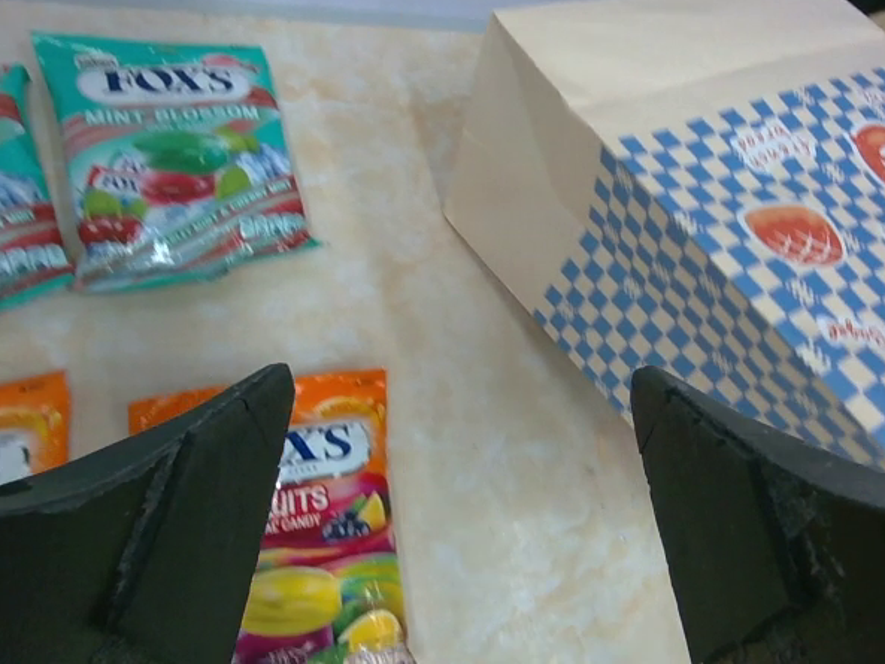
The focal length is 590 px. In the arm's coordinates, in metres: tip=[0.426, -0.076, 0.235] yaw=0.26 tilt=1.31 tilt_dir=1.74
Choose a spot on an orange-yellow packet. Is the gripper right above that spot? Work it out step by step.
Orange-yellow packet: at (326, 597)
Where the gripper would land: (362, 481)
Offset right in the image ≈ -0.015 m
Offset up in the image ≈ -0.056 m
Image right, in the arm's axes = (cos(yaw), sin(yaw)) = (cos(0.26), sin(0.26)) = (0.966, 0.257)
Image up, in the arm's axes = (-sin(yaw), cos(yaw)) = (-0.257, 0.966)
Move = offset right · image right + offset up · image up = -0.015 · (0.966, 0.257) + (-0.056) · (-0.257, 0.966) = (0.000, -0.058) m
Target = tip + move = (0.426, -0.076) + (0.000, -0.058) = (0.426, -0.134) m
Length of the move = √(0.000² + (-0.058)²) = 0.058 m
Lined up (within 0.02 m)? 0.058 ≥ 0.02, so no
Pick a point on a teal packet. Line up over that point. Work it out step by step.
Teal packet: at (179, 167)
Where the gripper would land: (362, 481)
Offset right in the image ≈ -0.120 m
Offset up in the image ≈ 0.167 m
Image right, in the arm's axes = (cos(yaw), sin(yaw)) = (cos(0.26), sin(0.26)) = (0.966, 0.257)
Image up, in the arm's axes = (-sin(yaw), cos(yaw)) = (-0.257, 0.966)
Move = offset right · image right + offset up · image up = -0.120 · (0.966, 0.257) + 0.167 · (-0.257, 0.966) = (-0.159, 0.130) m
Target = tip + move = (0.426, -0.076) + (-0.159, 0.130) = (0.267, 0.054) m
Length of the move = √((-0.159)² + 0.130²) = 0.205 m
Lined up before the move (within 0.02 m)? 0.205 ≥ 0.02, so no
